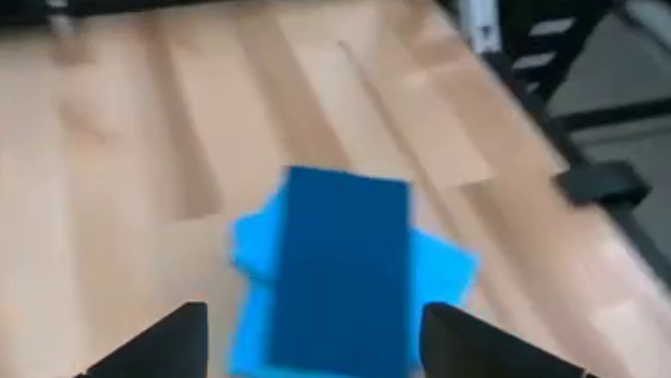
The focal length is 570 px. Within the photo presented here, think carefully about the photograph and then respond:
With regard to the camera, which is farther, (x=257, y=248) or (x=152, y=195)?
(x=152, y=195)

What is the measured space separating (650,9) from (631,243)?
222.4 cm

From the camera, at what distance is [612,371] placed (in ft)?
0.988

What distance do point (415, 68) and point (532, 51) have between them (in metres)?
0.253

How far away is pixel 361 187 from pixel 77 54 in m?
0.261

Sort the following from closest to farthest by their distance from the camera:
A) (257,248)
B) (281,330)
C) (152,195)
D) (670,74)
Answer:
(281,330) → (257,248) → (152,195) → (670,74)

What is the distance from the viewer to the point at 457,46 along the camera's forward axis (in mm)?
474

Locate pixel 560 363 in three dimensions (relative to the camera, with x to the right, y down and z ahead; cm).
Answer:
(3.1, 2.5, 8.2)

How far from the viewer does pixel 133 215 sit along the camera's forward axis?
32.1 centimetres

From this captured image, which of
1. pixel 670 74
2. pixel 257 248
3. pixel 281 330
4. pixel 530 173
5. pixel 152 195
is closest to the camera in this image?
pixel 281 330

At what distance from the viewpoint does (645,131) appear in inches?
71.66

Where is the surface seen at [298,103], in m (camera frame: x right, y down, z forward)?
(-0.027, -0.060, 0.405)

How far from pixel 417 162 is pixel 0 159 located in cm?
26.6

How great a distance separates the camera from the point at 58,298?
278 mm

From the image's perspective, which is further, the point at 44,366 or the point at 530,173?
the point at 530,173

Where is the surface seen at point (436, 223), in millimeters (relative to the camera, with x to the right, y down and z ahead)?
(60, 22, 350)

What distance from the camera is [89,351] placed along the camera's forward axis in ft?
0.863

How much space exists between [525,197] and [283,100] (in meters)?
0.174

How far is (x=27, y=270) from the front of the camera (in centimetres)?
28.6

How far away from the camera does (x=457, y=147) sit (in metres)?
0.397

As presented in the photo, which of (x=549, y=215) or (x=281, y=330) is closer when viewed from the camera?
(x=281, y=330)

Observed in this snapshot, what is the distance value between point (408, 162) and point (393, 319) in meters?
0.159

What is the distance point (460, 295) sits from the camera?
0.888 feet
